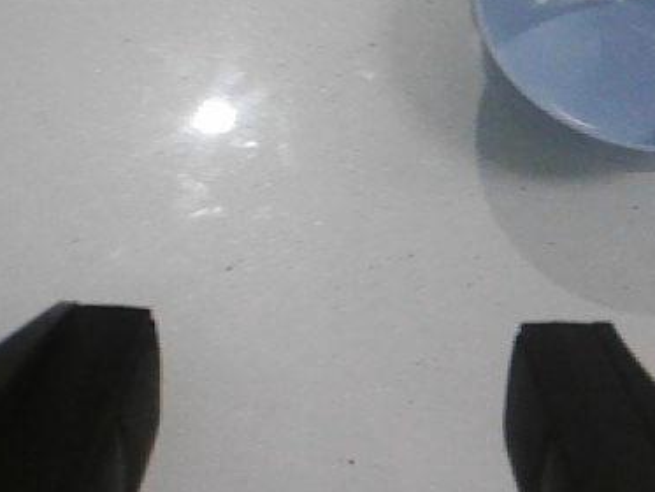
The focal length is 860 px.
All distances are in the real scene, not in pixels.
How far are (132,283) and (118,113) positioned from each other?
78 mm

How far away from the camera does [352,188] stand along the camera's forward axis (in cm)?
35.6

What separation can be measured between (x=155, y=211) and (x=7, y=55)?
0.103 m

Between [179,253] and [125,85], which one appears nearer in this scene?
[179,253]

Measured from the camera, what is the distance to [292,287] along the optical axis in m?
0.339

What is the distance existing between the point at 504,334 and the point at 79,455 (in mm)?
263

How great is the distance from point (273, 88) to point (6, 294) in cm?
13.7

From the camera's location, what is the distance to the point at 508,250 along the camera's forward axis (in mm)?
346

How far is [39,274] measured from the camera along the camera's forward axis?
340mm

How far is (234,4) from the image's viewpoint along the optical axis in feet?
1.280

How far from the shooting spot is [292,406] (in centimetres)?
32.2

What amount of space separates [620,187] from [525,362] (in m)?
0.275

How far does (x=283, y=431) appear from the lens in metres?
0.319

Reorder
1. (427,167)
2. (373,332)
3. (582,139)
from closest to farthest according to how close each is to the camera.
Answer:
1. (582,139)
2. (373,332)
3. (427,167)

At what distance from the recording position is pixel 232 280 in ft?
1.115

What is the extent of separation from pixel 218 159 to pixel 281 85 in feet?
0.147

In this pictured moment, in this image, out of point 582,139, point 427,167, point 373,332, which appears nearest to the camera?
point 582,139

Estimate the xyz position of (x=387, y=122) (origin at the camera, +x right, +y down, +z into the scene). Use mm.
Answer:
(26, -53, 368)

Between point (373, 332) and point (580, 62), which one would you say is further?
point (580, 62)

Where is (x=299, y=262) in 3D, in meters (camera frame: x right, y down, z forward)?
(-0.011, 0.007, 0.343)

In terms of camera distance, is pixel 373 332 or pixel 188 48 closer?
pixel 373 332

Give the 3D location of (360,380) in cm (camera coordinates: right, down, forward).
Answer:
(1.3, 5.0, 32.6)

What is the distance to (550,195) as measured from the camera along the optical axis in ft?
1.168
